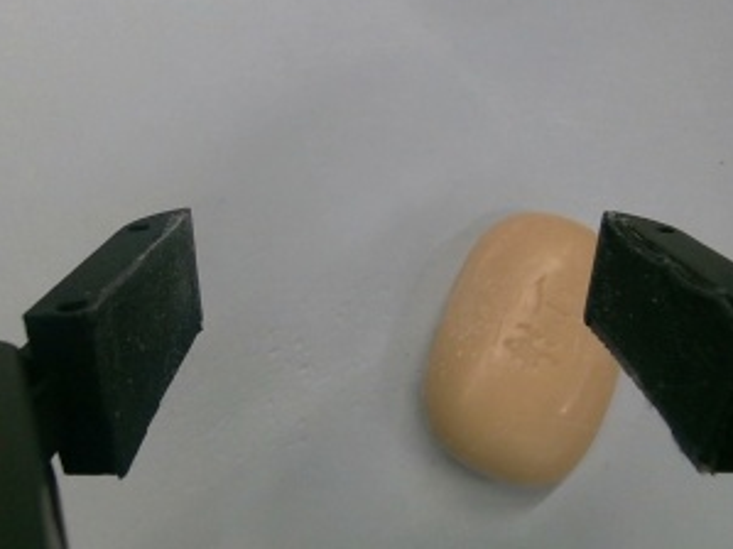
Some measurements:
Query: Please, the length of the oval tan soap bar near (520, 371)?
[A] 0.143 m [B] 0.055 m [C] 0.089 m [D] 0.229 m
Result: C
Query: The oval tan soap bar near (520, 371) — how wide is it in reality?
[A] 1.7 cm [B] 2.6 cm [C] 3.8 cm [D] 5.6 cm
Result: D
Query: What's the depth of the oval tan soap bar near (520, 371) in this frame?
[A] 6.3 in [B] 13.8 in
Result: A
